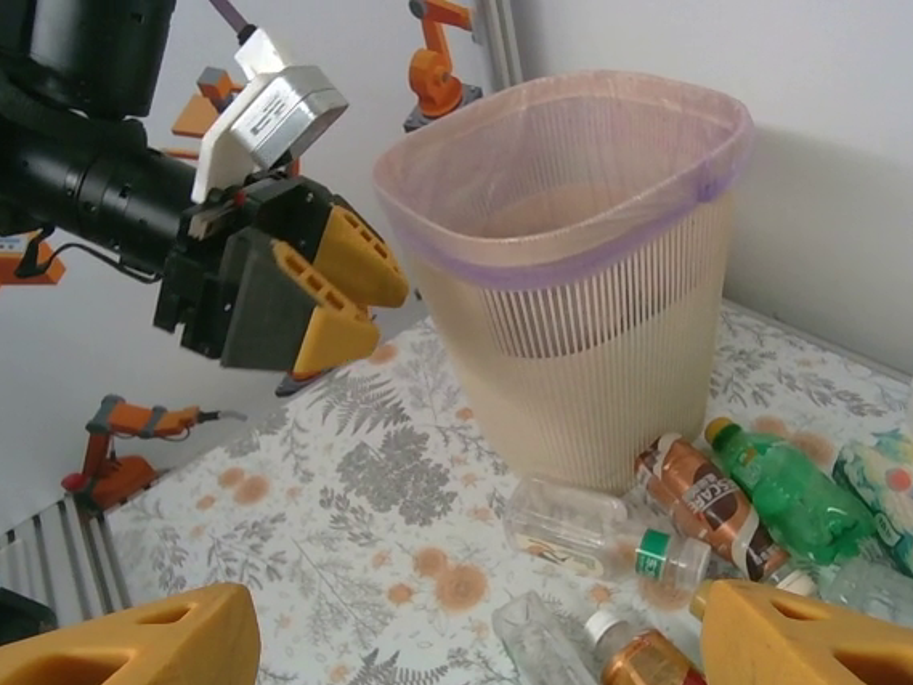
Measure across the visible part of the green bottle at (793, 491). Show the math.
Physical size ≈ 6.1 cm
Edges: (765, 525), (815, 466)
Size in the image = √((815 - 765)² + (525 - 466)²) = 77 px
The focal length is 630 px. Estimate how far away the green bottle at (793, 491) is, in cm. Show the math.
Depth = focal length · physical size / size in the image = 630 · 6.1 / 77 = 49.9 cm
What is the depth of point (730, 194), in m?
0.442
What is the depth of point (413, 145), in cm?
53.5
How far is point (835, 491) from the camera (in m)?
0.483
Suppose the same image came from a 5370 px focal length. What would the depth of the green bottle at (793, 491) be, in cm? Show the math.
Depth = focal length · physical size / size in the image = 5370 · 6.1 / 77 = 425.4 cm
